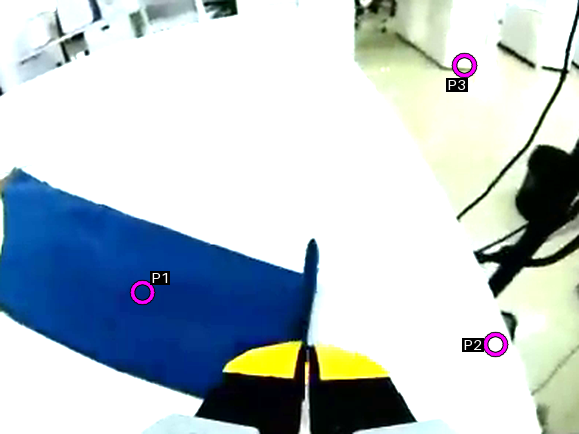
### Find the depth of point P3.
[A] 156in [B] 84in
[B]

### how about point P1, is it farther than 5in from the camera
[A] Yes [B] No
[A]

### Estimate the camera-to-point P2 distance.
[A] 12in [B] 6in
[B]

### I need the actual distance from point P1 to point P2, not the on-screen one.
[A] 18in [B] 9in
[B]

